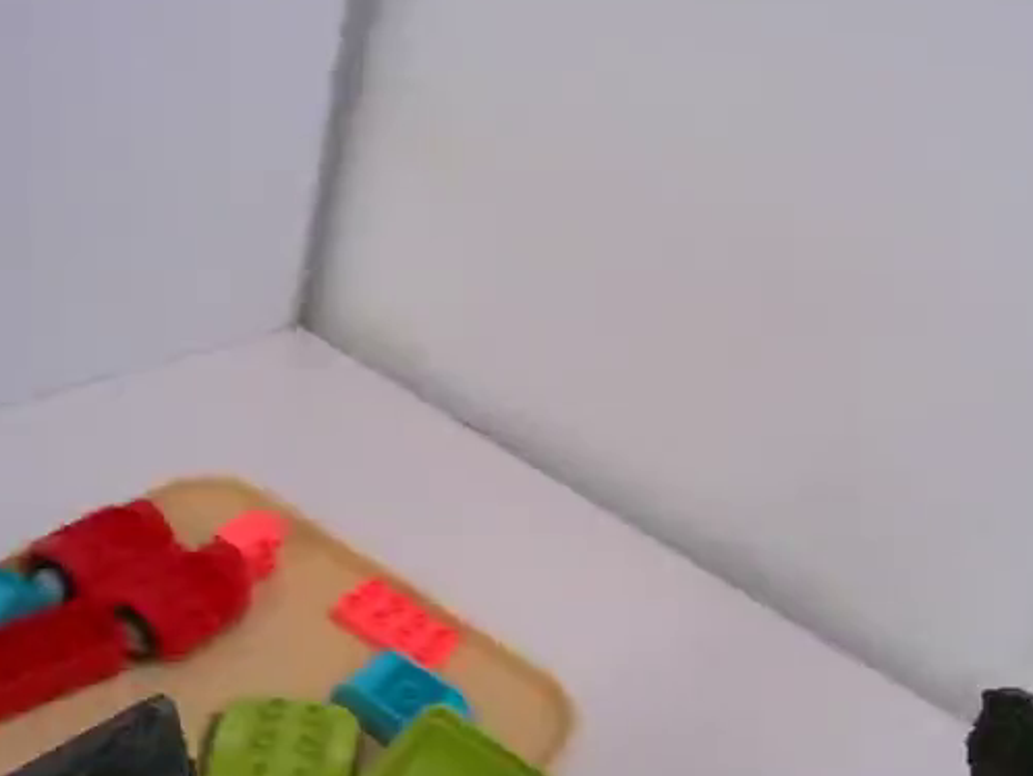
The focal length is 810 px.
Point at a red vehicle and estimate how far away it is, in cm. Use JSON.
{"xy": [129, 571], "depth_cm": 37.7}
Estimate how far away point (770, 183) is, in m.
0.508
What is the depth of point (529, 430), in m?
0.650
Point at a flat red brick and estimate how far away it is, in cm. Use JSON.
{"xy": [393, 619], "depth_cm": 43.2}
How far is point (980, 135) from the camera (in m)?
0.449
